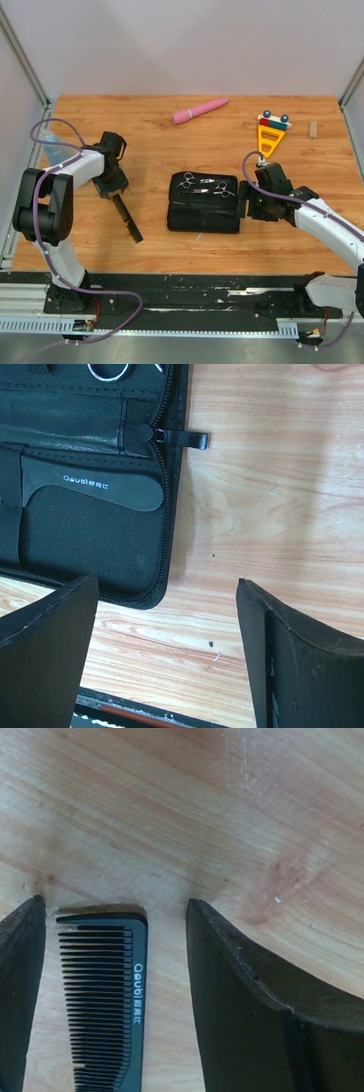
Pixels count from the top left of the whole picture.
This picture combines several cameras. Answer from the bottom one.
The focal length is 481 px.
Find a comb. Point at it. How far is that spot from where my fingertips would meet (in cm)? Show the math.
Where the fingertips would meet: at (114, 909), depth: about 14.9 cm
Comb: at (107, 1004), depth: about 16.9 cm
Forward = object depth - fingertip depth = 16.9 - 14.9 = 2.0 cm
Right of the fingertips: about -0.3 cm
Down from the fingertips: about 3.6 cm
Total distance = sqrt(forward^2 + right^2 + down^2) = sqrt(2.0^2 + (-0.3)^2 + 3.6^2) = 4.1 cm
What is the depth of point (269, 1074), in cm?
6.9
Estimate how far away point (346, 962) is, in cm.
16.3
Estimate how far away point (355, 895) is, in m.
0.15
